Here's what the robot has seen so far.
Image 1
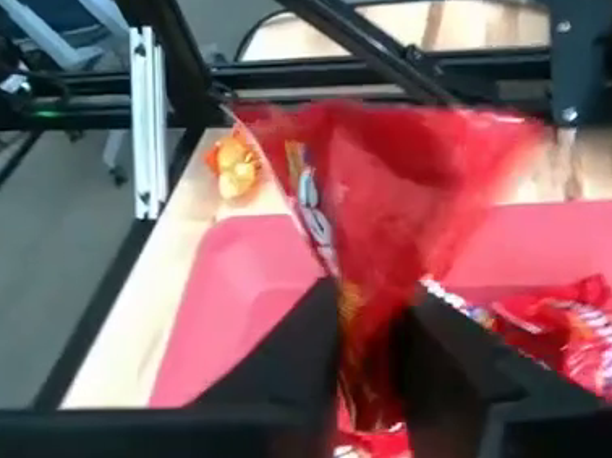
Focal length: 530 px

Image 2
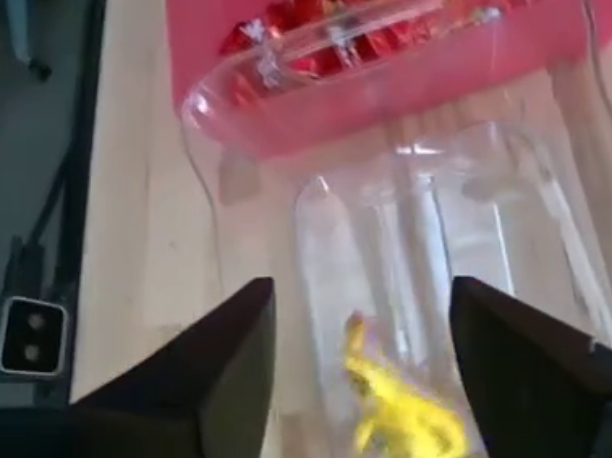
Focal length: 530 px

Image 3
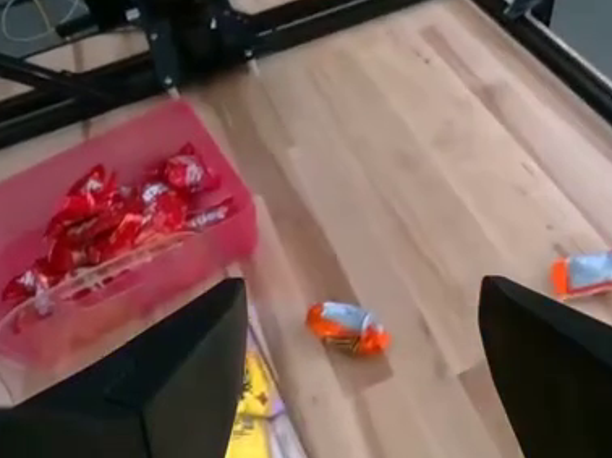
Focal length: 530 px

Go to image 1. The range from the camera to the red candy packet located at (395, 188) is ninety-two millimetres.
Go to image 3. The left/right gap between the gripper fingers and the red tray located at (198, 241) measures one hundred thirteen millimetres to the left.
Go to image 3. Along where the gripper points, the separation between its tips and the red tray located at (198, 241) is three hundred four millimetres.
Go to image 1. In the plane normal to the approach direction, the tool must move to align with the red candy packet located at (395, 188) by two millimetres to the right and twenty-seven millimetres up.
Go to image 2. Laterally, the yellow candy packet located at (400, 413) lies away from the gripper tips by twenty-four millimetres to the right.
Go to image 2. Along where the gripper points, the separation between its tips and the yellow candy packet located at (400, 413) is eighty-six millimetres.
